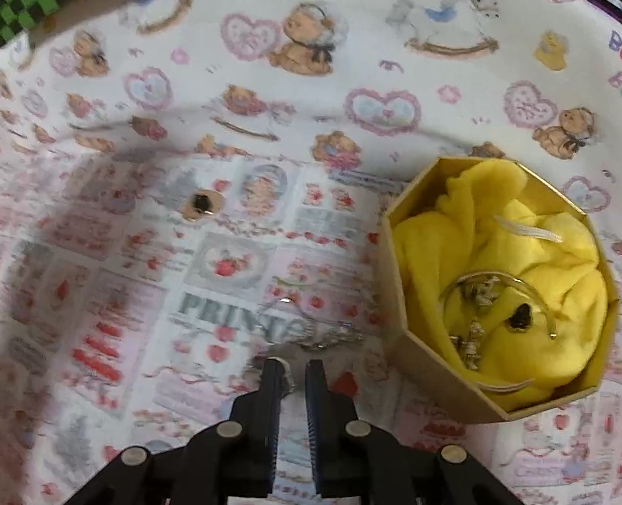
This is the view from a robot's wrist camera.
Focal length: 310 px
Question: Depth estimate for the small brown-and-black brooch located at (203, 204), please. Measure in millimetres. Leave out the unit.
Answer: 177

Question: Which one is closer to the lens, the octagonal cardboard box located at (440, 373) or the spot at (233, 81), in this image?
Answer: octagonal cardboard box located at (440, 373)

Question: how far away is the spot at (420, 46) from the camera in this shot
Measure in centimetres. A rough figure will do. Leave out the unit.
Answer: 10

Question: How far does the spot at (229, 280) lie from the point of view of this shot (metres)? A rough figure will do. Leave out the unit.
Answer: 0.15

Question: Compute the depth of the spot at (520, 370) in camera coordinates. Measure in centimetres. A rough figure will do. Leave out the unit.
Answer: 10

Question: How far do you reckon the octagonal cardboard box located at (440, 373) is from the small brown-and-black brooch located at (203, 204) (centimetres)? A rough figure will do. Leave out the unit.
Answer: 15

